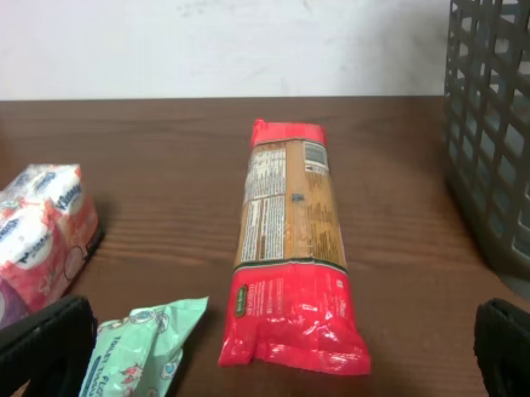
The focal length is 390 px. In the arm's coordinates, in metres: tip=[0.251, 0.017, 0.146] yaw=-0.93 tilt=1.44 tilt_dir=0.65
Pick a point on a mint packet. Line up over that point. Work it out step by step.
Mint packet: at (137, 352)
Going straight down, the gripper lands: below the picture
Error right in the picture ≈ -0.083 m
Error up in the picture ≈ 0.063 m
Picture right, in the arm's axes = (cos(yaw), sin(yaw)) = (cos(-0.93), sin(-0.93)) = (0.598, -0.802)
Picture up, in the arm's axes = (-sin(yaw), cos(yaw)) = (0.802, 0.598)
Move = error right · picture right + error up · picture up = -0.083 · (0.598, -0.802) + 0.063 · (0.802, 0.598) = (0.001, 0.104) m
Target = tip + move = (0.251, 0.017) + (0.001, 0.104) = (0.252, 0.121) m
Distance to move = √(0.001² + 0.104²) = 0.104 m
Lined up before moving (within 0.02 m)? 0.104 ≥ 0.02, so no
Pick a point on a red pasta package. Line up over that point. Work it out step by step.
Red pasta package: at (289, 329)
Going straight down, the gripper lands: below the picture
Error right in the picture ≈ 0.000 m
Error up in the picture ≈ 0.091 m
Picture right, in the arm's axes = (cos(yaw), sin(yaw)) = (cos(-0.93), sin(-0.93)) = (0.598, -0.802)
Picture up, in the arm's axes = (-sin(yaw), cos(yaw)) = (0.802, 0.598)
Move = error right · picture right + error up · picture up = 0.000 · (0.598, -0.802) + 0.091 · (0.802, 0.598) = (0.073, 0.054) m
Target = tip + move = (0.251, 0.017) + (0.073, 0.054) = (0.324, 0.071) m
Distance to move = √(0.073² + 0.054²) = 0.091 m
Lined up before moving (within 0.02 m)? 0.091 ≥ 0.02, so no
